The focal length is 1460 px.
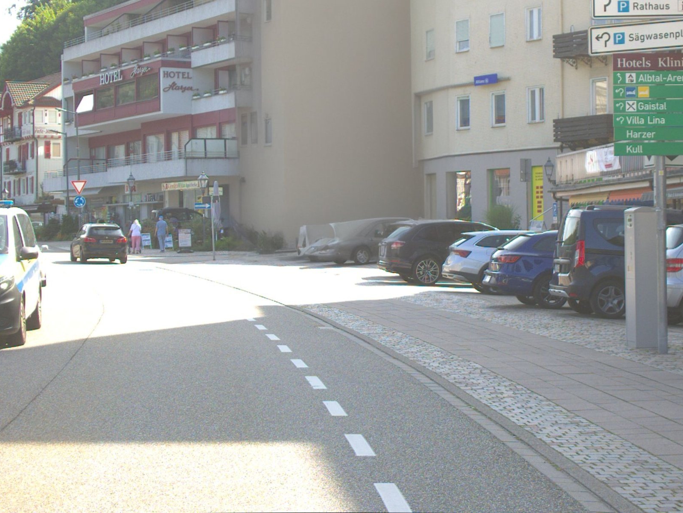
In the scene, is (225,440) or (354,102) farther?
(354,102)

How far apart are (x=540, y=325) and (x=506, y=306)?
5.07m

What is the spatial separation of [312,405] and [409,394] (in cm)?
124

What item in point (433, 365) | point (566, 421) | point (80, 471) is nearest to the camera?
point (80, 471)

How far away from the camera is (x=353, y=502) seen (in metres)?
8.31

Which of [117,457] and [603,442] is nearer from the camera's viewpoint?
[117,457]

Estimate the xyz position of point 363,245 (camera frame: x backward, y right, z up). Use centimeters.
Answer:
(-4934, 72, 36)

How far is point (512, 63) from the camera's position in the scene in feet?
225

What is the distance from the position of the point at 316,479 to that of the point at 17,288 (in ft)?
36.0

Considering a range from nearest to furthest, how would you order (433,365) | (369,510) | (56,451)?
(369,510) → (56,451) → (433,365)

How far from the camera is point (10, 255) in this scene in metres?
19.6

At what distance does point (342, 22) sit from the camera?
7944 centimetres

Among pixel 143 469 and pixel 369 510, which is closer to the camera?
pixel 369 510

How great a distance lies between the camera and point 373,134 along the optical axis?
7768 centimetres

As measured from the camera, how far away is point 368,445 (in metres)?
10.5

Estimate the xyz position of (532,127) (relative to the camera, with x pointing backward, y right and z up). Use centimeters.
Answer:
(-6755, 882, 589)

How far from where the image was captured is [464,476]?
9152 millimetres

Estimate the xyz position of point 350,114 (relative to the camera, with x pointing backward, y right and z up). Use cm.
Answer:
(-7941, 48, 765)

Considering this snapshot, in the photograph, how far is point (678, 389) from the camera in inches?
546

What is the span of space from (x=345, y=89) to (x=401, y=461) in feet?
233

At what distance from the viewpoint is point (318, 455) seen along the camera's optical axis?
9.96 m

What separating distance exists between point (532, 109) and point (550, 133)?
5.25ft

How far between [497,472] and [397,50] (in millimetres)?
67683
